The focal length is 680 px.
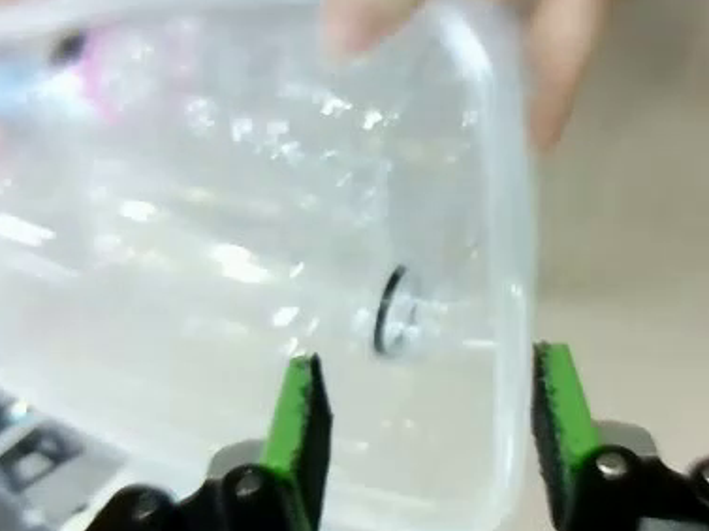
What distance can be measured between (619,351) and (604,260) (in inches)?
2.39

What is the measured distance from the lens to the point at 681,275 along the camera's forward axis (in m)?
0.339

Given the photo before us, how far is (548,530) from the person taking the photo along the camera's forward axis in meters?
0.479

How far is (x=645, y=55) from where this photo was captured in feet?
0.972

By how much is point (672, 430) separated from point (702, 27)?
0.244 meters

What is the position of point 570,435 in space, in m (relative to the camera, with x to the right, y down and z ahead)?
(0.039, 0.032, 0.119)

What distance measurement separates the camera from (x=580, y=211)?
35.2cm

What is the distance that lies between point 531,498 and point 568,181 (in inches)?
9.90

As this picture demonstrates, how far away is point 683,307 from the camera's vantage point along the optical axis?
13.67 inches

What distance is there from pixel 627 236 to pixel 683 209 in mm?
35

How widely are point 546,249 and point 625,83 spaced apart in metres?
0.106

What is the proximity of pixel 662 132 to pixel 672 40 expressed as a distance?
47 mm

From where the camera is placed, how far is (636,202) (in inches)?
13.15

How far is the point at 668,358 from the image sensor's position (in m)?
0.366

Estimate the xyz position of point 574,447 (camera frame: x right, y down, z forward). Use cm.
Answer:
(3.9, 3.3, 11.6)

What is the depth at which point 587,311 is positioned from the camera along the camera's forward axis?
1.241ft

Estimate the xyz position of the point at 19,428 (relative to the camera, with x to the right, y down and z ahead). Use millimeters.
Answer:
(-1033, 505, 1899)

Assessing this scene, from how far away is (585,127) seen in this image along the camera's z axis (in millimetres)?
329
